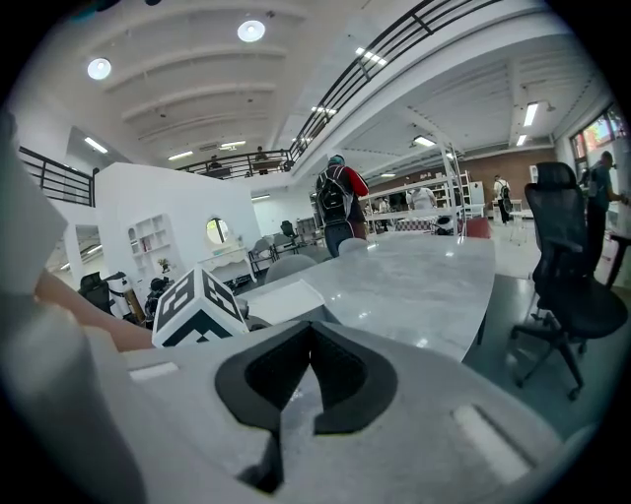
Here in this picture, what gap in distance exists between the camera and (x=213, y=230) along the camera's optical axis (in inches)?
111.27

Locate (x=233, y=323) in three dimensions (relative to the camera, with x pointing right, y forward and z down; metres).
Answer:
(-0.066, 0.106, 0.061)

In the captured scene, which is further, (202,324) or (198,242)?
(198,242)

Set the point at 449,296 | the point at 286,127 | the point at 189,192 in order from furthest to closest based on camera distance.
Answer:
the point at 286,127, the point at 189,192, the point at 449,296

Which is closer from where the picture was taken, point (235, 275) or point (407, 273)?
point (407, 273)

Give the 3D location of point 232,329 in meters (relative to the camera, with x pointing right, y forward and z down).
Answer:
(-0.064, 0.101, 0.063)

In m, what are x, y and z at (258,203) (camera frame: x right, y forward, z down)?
(-1.931, 4.971, -1.640)

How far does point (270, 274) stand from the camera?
0.767 metres

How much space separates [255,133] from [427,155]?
636.3cm

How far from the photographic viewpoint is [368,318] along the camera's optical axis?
312 mm

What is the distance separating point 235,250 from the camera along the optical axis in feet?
9.129

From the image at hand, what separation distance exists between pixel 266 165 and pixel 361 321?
18.215 feet

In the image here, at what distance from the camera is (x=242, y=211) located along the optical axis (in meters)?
3.050

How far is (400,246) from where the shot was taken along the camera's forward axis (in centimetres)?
75.9

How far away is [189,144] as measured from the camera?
168.27 inches

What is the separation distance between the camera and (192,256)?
2.601 meters

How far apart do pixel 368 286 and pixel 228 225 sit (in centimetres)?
324.8

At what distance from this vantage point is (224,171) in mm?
4082

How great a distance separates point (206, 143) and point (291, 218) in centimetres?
489.2

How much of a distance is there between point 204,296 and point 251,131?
7276mm

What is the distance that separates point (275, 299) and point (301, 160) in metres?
4.544

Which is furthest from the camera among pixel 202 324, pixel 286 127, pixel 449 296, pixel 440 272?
pixel 286 127
